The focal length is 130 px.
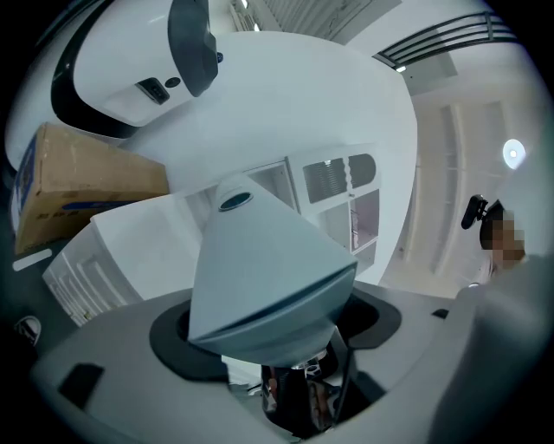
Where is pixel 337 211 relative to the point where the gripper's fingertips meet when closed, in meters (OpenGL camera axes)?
(0.398, 0.116, -0.754)

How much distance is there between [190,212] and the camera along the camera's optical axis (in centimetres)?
57.7

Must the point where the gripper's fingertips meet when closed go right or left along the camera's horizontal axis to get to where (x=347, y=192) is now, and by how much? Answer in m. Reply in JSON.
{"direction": "right", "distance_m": 0.391}

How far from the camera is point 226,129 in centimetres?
65.4

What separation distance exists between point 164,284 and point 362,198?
1281mm

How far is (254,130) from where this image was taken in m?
0.701

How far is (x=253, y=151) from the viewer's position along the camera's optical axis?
73.1 cm

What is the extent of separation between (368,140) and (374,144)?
0.424 metres

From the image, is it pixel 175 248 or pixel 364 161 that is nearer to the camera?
pixel 175 248

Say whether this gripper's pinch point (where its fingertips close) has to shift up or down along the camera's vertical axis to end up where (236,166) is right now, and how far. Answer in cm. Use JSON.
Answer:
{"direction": "up", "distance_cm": 36.8}

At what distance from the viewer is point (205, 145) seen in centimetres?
64.1

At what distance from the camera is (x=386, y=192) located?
120.2 cm

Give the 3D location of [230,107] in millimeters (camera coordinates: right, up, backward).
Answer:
(-290, 679, -624)

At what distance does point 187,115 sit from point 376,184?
129.1 centimetres

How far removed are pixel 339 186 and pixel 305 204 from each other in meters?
0.240

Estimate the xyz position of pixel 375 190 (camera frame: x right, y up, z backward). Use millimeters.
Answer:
(719, 222, -836)

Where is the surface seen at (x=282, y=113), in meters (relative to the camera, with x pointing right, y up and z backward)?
(0.026, 0.702, -0.720)

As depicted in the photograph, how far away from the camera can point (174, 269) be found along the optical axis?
1.087 ft

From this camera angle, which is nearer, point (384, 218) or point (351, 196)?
point (351, 196)

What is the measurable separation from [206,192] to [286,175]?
477 millimetres

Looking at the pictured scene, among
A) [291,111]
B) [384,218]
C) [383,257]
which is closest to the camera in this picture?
[291,111]

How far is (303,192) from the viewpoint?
2.019 ft

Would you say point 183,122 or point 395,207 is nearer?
point 183,122

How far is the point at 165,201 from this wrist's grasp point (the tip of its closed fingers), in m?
0.533

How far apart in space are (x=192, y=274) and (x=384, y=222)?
1.848 meters

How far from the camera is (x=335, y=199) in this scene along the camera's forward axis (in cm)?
68.4

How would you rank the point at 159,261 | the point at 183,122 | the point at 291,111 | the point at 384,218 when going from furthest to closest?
the point at 384,218
the point at 291,111
the point at 183,122
the point at 159,261
